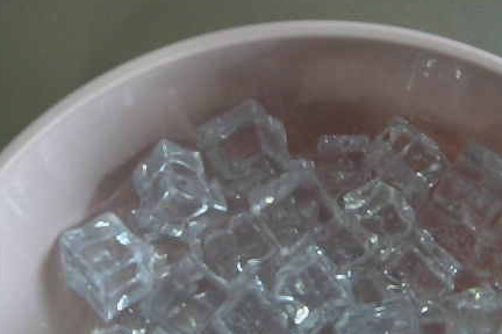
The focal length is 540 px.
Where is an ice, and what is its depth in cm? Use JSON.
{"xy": [106, 260], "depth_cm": 17.4}
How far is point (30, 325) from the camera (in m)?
0.171
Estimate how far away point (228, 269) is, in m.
0.173
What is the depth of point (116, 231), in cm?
17.6
